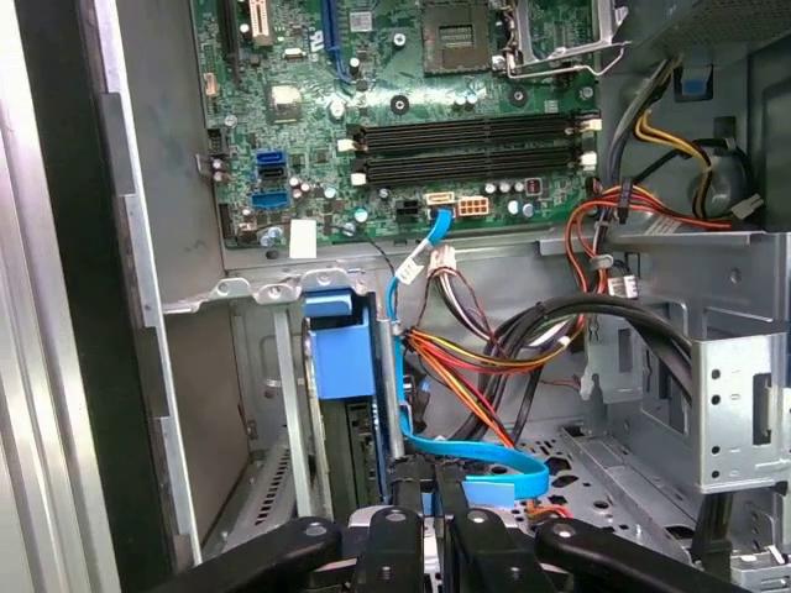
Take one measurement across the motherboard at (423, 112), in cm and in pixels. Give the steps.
Physical span ≈ 24.6 cm
Edges: (206, 125), (595, 102)
Apparent span = √((595 − 206)² + (125 − 102)²) = 390 px
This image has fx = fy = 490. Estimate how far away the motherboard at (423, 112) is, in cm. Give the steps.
Depth = focal length × physical span / apparent span = 490 × 24.6 / 390 = 30.9 cm
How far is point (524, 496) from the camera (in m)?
0.165
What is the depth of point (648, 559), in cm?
9.8
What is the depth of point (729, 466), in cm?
18.7
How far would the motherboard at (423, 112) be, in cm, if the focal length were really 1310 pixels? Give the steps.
Depth = focal length × physical span / apparent span = 1310 × 24.6 / 390 = 82.6 cm
